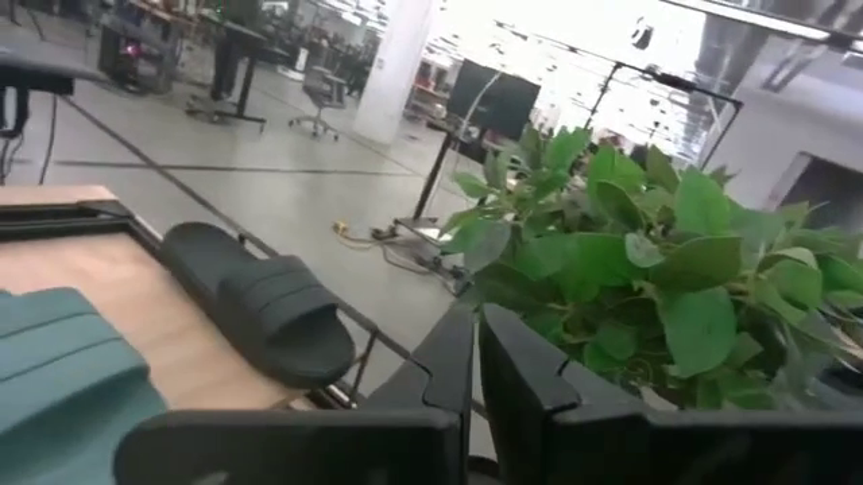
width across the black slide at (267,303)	4 in
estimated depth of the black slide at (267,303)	14 in
